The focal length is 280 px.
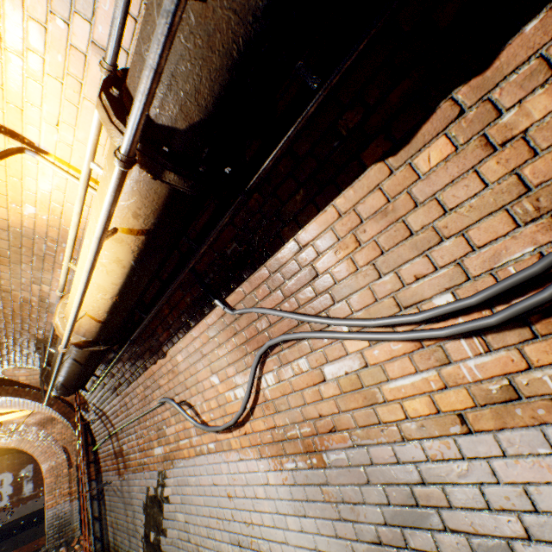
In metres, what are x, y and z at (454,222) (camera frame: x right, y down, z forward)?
(0.73, -0.22, 1.13)

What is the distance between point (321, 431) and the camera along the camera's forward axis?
1.71 metres

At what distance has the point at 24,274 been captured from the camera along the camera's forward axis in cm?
300

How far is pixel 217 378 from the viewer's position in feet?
8.23

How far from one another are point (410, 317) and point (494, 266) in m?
0.36

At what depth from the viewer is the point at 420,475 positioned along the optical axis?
1.29 m

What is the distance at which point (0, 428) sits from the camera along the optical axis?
9812 millimetres

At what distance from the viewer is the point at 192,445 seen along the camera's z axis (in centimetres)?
296

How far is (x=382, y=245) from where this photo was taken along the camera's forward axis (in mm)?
1339

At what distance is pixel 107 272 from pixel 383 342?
157cm

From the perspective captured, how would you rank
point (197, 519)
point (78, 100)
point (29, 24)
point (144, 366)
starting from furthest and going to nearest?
1. point (144, 366)
2. point (197, 519)
3. point (78, 100)
4. point (29, 24)

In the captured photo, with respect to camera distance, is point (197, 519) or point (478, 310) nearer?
point (478, 310)

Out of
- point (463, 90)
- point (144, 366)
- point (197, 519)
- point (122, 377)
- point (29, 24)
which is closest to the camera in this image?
point (463, 90)

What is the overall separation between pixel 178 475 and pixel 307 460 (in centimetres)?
229

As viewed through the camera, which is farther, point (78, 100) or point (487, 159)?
point (78, 100)

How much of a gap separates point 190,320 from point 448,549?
2223 millimetres

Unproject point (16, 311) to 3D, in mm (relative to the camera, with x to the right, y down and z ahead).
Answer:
(-3422, 473, 3645)

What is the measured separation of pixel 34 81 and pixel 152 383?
126 inches

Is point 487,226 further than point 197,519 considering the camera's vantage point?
No

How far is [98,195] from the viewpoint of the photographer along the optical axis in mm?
1312

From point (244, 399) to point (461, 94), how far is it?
2152 millimetres

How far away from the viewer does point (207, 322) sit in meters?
2.43

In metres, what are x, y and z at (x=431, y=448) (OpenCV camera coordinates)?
(0.71, 0.79, 1.26)
